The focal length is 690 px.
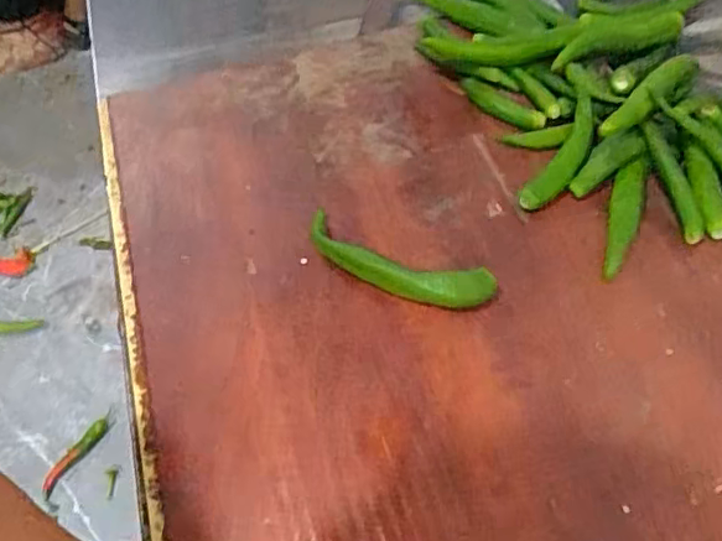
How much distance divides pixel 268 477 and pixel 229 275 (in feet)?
0.47

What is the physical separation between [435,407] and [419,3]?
0.41 m

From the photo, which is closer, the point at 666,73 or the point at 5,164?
the point at 666,73

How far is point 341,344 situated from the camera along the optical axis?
42.8 cm

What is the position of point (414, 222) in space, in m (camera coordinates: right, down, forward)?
(0.037, -0.034, 0.482)

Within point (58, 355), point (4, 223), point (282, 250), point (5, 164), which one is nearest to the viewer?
point (282, 250)

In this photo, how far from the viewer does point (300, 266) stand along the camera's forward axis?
18.35 inches

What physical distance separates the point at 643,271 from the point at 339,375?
0.696 ft

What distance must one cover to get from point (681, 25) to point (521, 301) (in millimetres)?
366

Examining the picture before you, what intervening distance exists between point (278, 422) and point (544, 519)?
0.515ft

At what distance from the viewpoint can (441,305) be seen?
436 mm

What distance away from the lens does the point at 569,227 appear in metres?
0.47

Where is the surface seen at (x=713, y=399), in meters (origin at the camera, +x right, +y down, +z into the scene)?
(0.204, 0.074, 0.389)

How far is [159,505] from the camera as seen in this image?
0.39 m

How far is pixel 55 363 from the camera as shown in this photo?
1301mm

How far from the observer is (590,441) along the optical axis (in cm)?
38.3

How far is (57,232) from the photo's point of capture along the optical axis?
1.45m

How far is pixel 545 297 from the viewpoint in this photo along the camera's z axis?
444 millimetres

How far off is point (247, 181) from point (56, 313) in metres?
0.98

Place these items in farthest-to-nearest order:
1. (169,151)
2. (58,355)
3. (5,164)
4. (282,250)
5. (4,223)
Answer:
(5,164), (4,223), (58,355), (169,151), (282,250)

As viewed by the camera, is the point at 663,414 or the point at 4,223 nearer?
the point at 663,414

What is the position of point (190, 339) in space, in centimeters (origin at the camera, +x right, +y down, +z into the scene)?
(-10.8, 4.4, 44.1)

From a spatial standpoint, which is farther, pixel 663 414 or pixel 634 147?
pixel 634 147
